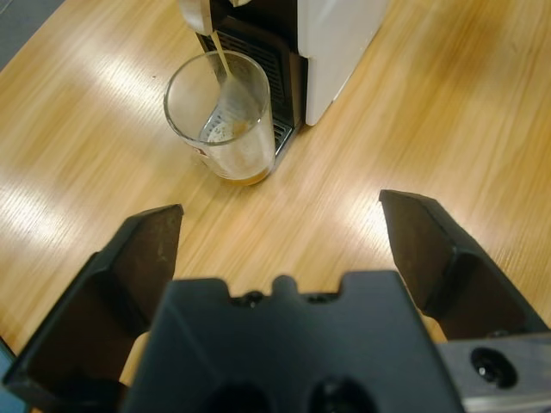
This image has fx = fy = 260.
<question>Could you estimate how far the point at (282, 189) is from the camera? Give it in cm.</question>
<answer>26.8 cm.</answer>
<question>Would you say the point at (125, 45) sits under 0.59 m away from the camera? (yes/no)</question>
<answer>Yes.</answer>
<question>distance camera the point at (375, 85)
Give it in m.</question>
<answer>0.287 m.</answer>
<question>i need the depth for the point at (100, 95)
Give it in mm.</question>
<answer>306 mm.</answer>
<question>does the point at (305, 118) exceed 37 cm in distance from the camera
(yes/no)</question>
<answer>No.</answer>
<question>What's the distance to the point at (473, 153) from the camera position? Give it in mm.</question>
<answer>263 mm.</answer>
